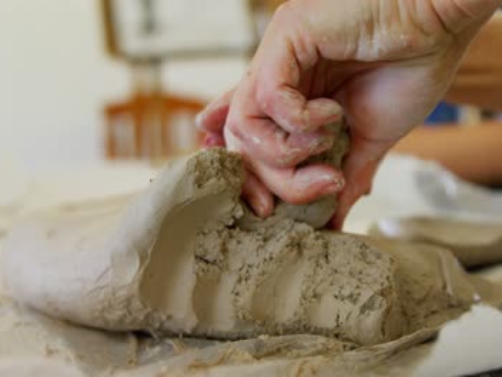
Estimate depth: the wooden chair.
13 ft

